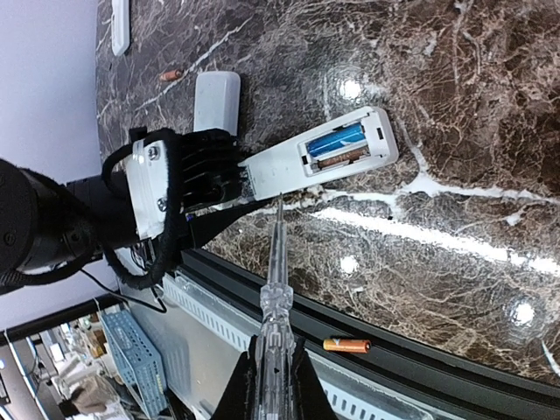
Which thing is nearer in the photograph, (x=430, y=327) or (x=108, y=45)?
(x=430, y=327)

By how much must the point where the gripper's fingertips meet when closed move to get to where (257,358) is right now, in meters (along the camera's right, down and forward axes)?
(-0.005, -0.008, -0.012)

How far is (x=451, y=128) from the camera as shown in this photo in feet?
0.47

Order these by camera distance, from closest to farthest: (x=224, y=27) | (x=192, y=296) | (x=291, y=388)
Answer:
(x=291, y=388) → (x=224, y=27) → (x=192, y=296)

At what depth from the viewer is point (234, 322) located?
0.34m

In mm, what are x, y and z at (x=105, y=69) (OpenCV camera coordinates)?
(-342, -290, 505)

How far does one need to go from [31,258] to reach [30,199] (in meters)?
0.03

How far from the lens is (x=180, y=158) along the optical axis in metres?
0.12

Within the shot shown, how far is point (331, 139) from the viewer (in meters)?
0.18

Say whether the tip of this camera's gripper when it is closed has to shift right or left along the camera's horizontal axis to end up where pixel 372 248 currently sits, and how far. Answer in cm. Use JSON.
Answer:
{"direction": "right", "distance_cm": 6.9}

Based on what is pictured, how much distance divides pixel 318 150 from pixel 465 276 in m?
0.12

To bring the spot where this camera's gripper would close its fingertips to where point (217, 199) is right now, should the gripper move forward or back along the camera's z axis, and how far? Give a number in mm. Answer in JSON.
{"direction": "forward", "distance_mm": 43}

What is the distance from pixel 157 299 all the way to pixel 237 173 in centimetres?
45.0

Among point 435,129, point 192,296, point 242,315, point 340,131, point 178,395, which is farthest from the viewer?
point 178,395

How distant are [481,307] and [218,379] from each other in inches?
16.17

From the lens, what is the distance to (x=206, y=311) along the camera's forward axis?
38.7cm

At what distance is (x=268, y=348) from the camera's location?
8.5 centimetres

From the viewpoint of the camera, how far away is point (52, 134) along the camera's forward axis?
1.807 ft

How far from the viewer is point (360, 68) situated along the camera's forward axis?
0.17 metres

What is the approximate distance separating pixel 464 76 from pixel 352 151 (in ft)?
0.27

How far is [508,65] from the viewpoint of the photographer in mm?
111

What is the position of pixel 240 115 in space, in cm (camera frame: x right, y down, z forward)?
(-2.8, -8.5, 26.0)

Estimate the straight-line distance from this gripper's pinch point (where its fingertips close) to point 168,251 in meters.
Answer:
0.06

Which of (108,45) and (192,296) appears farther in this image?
(108,45)

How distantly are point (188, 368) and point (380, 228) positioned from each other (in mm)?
492

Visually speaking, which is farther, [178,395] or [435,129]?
[178,395]

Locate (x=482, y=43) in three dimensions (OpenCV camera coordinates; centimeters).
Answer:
(11.4, -9.0, 11.7)
